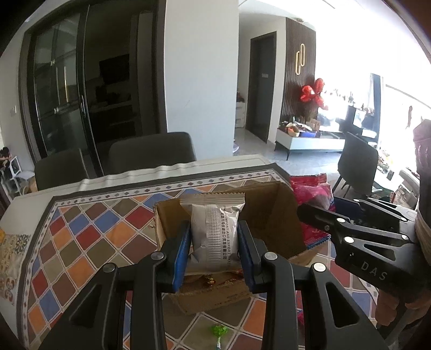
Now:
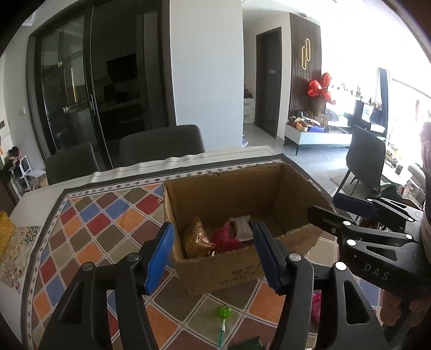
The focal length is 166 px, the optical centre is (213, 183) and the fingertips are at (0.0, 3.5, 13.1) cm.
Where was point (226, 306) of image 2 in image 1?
[220, 325]
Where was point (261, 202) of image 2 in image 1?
[255, 219]
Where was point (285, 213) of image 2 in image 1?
[280, 231]
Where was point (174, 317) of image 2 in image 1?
[169, 335]
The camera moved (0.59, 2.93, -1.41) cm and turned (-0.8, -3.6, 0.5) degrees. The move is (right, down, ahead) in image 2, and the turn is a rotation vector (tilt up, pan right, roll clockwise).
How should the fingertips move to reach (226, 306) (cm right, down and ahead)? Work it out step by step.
Match in image 1: (220, 325)
Lens distortion: too large to triangulate
Depth by eye ~ 20.7 cm
Right of the camera ~ 2.0 cm
Down from the camera ~ 19.4 cm
From the fingertips = (right, down, depth) - fingertips = (2.0, 19.4, 20.7) - (0.0, 3.5, 13.1) = (2.0, 15.9, 7.6) cm
Between the fingers? no
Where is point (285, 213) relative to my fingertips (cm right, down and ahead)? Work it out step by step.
Match in image 1: (280, 231)
Lens distortion: too large to triangulate
Depth by eye ~ 32.6 cm
Right of the camera ~ 15.4 cm
Down from the camera ~ 6.4 cm
From the fingertips = (right, down, depth) - fingertips = (15.4, 6.4, 32.6) - (0.0, 3.5, 13.1) = (15.4, 2.9, 19.5) cm
Between the fingers? no
